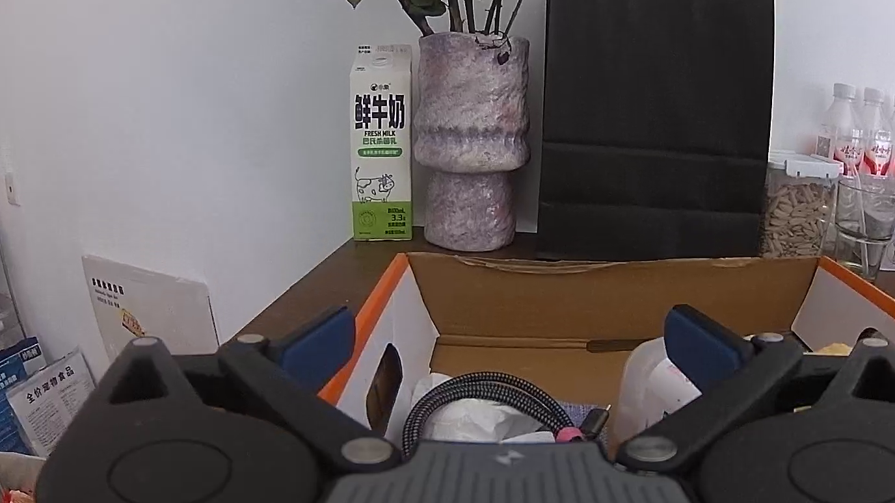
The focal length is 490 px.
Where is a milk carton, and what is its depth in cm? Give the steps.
Position in the image: (382, 110)
Edges: (381, 45), (381, 239)
Span in pixels = 239 − 45 = 194 px
Real span ≈ 23.2 cm
Distance = focal length × real span / span in pixels = 490 × 23.2 / 194 = 58.6 cm
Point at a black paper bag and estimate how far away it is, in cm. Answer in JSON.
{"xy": [661, 64], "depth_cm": 49.0}
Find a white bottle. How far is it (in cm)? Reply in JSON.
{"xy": [841, 143], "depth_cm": 52.9}
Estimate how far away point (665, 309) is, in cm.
34.0
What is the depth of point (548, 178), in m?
0.518
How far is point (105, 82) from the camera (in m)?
0.677
